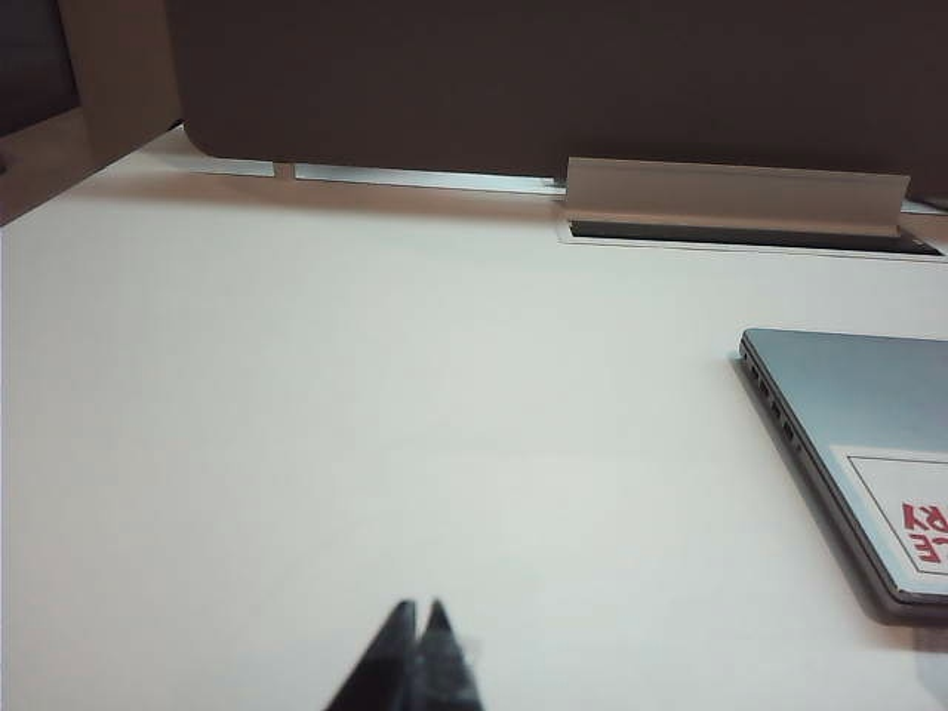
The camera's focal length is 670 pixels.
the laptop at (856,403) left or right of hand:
right
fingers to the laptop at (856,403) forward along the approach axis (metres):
0.264
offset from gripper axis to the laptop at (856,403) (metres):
0.219 right, then 0.132 down
